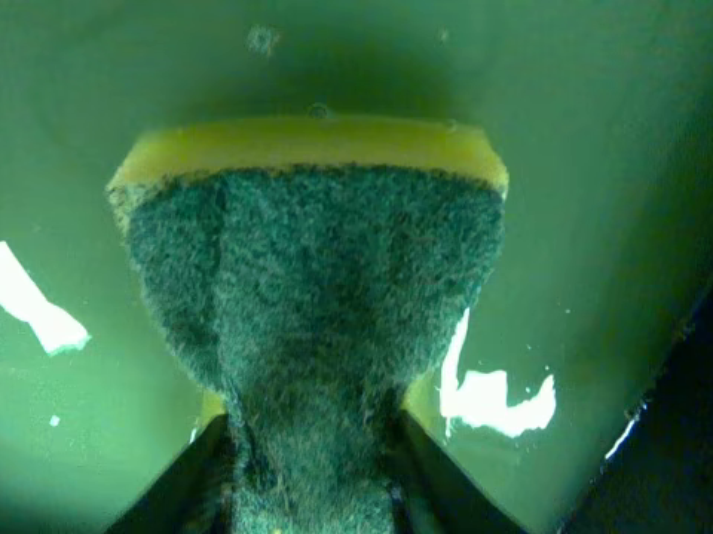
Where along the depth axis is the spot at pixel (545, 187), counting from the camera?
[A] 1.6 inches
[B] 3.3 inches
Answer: B
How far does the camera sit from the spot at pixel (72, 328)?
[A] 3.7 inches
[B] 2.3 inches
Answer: A
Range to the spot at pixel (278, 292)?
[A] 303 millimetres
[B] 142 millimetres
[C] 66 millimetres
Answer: C
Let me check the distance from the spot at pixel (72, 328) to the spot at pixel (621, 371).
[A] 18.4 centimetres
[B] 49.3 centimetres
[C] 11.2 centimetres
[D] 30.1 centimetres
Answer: C
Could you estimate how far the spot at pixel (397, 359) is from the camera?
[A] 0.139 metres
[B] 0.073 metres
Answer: B
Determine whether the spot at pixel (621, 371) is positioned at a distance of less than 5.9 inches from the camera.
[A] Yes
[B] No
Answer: A
